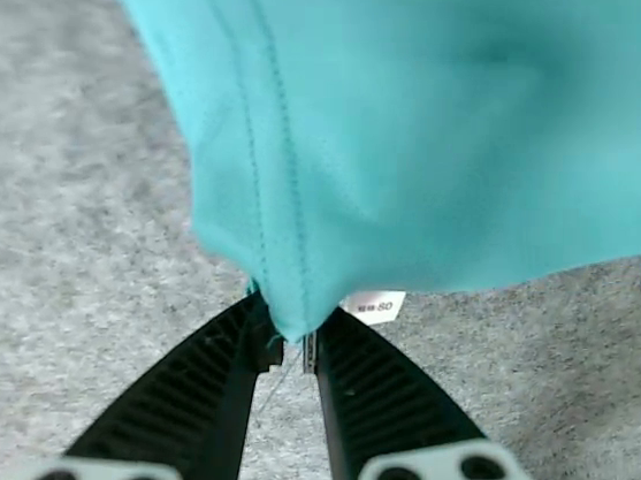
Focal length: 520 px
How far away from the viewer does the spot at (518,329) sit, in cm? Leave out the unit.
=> 18.0
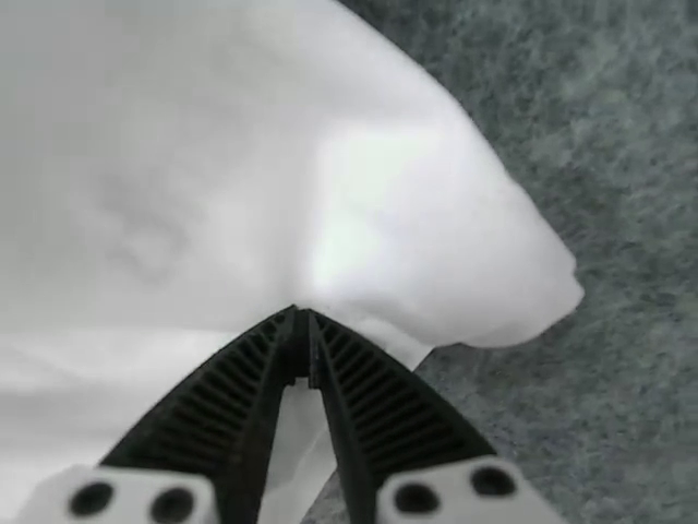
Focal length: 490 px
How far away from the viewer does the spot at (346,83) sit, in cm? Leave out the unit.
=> 9.5
